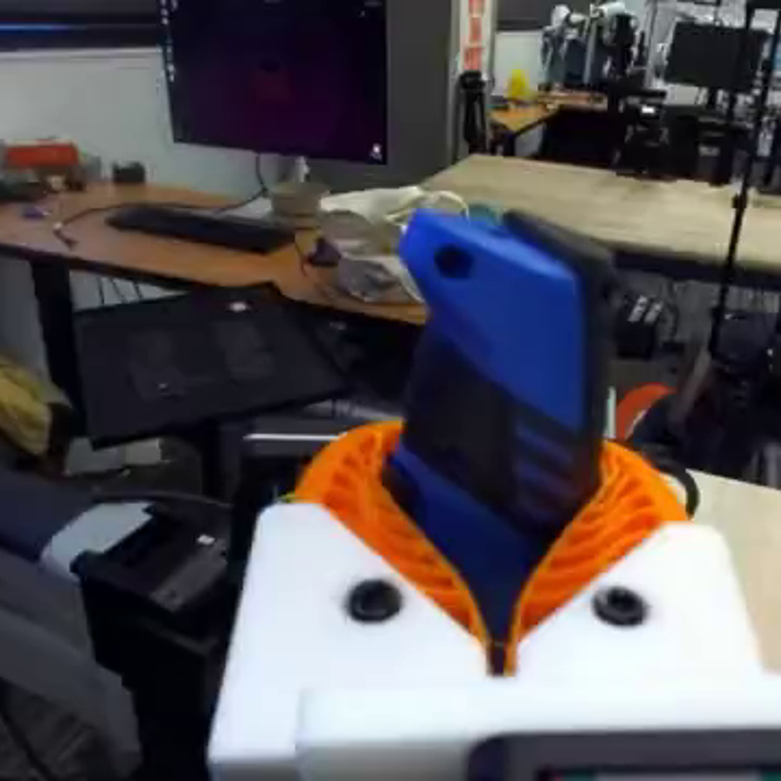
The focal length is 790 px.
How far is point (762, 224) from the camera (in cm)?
220.7
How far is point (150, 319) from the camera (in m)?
1.033
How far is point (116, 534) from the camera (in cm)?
39.1
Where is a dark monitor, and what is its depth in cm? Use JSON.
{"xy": [274, 61], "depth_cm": 170.5}
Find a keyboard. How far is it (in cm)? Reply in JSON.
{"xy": [244, 235], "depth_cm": 159.8}
